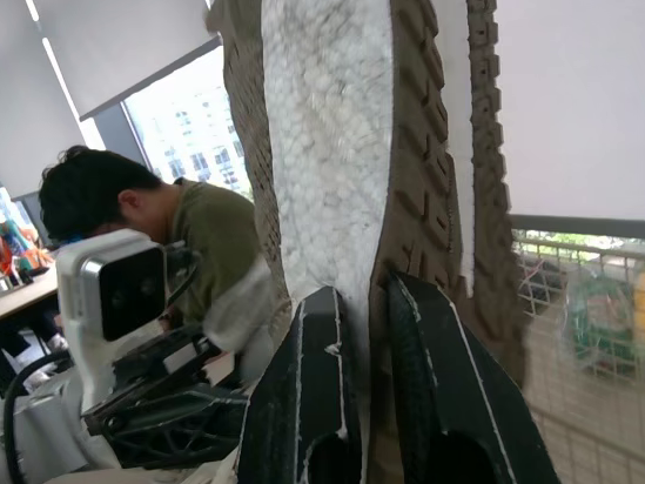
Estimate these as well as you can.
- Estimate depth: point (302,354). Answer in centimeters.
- About 6.9cm
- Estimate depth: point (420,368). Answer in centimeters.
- About 6.7cm
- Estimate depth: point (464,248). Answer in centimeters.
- About 12.8cm
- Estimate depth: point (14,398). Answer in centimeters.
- About 24.7cm
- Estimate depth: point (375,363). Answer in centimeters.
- About 8.7cm
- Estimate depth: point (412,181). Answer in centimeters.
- About 9.7cm
